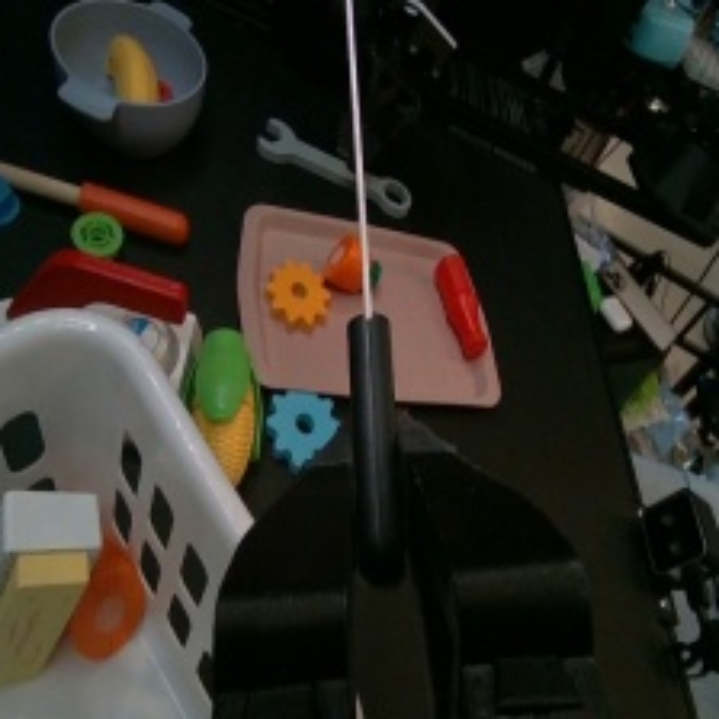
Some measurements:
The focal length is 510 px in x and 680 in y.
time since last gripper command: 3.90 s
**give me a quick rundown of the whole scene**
A dark tabletop holds a pink tray with an orange gear, an orange toy piece and a red toy piece on it. Around it are a grey-blue bowl with a yellow banana-like toy, a grey wrench, a toy corn cob, a blue gear and a white basket with some toys inside. The black gripper reaches in from the bottom, and there's clutter off to the right.

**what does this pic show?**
A black gripper over a dark table with toy food, toy gears, a pink tray, a bowl and a white basket.

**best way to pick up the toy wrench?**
Grip across the middle of its handle

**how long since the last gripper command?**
It's been 3.90 s since the last gripper command.

**Give me the range from the camera to the orange carrot-like stick seen at (x=75, y=200).**
15.8 inches

